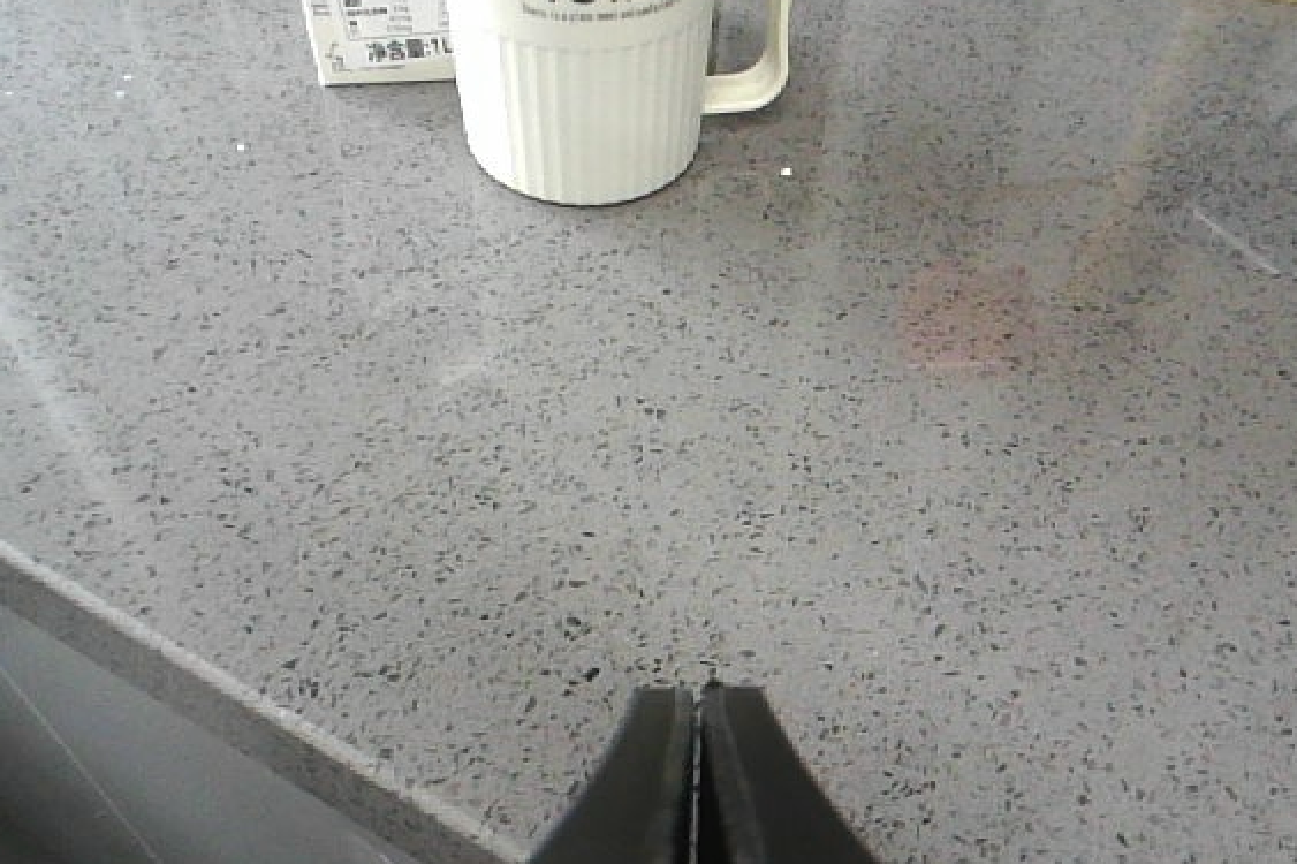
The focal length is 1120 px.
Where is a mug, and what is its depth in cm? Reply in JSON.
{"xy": [590, 74], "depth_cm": 29.5}
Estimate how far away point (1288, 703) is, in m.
0.243
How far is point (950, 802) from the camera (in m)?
0.226
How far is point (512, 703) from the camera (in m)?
0.233
